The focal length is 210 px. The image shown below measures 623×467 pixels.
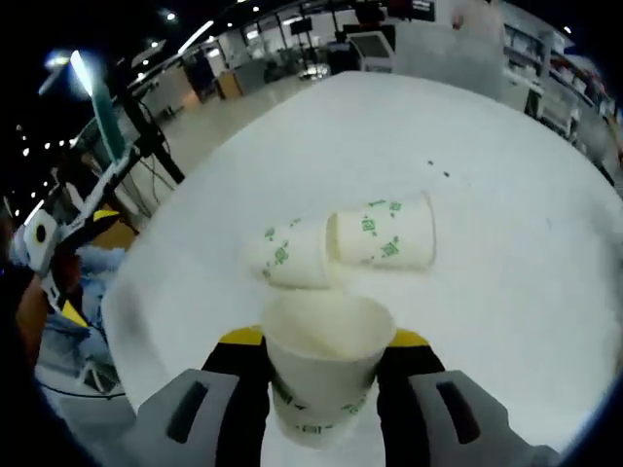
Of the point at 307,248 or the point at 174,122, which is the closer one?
the point at 307,248

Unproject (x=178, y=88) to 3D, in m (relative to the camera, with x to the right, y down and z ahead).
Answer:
(-3.894, -4.043, 3.463)

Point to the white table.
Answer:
(506,196)

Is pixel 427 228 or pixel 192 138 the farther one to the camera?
pixel 192 138

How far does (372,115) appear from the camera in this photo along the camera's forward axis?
0.39 meters

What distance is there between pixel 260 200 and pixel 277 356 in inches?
10.23

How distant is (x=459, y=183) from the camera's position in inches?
9.62

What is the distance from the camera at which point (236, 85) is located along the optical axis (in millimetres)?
3459

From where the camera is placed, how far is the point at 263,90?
3.55 meters

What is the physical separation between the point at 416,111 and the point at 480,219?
32.8cm

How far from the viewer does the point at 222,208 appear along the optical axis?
309mm

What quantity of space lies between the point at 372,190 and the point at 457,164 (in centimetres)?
15.8

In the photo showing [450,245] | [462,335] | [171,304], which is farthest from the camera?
[171,304]

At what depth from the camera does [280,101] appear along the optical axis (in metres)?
2.79

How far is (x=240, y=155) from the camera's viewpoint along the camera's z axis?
1.307ft

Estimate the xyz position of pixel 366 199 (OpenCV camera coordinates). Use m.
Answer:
(0.057, -0.047, 0.257)

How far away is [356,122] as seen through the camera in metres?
0.38

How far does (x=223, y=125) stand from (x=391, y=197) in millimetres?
3511
